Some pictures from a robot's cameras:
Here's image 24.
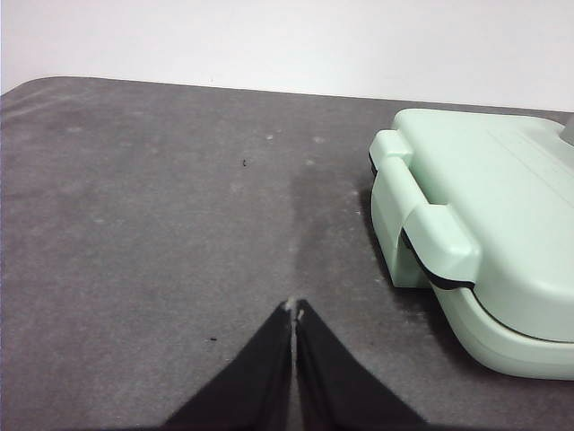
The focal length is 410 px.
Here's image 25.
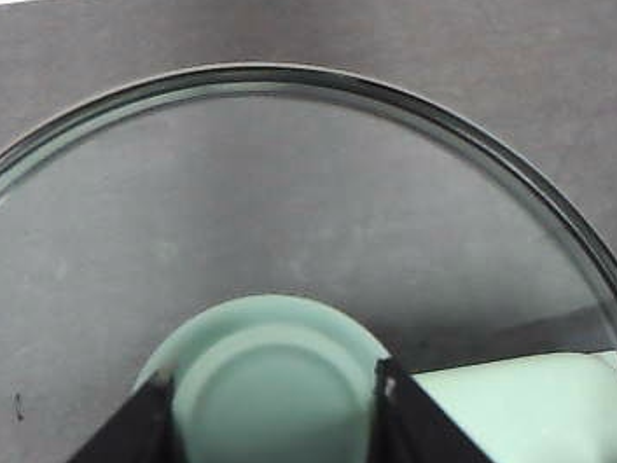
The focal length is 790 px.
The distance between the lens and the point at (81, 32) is 53.9 centimetres.
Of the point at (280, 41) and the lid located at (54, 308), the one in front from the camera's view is the lid located at (54, 308).
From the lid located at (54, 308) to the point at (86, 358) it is 3.6 centimetres.
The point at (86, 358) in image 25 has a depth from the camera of 45.1 centimetres.
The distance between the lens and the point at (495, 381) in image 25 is 37.1 centimetres.
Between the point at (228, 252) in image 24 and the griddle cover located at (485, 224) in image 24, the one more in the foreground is the griddle cover located at (485, 224) in image 24.
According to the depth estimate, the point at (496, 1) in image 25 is 55.8 centimetres from the camera.
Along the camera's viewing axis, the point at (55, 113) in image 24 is 52.7 centimetres out.
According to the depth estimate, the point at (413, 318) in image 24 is 28.2 centimetres from the camera.
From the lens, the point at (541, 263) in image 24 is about 20.2 centimetres away.
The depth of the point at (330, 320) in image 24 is 27.5 centimetres.
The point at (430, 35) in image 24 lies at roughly 66.1 centimetres from the camera.
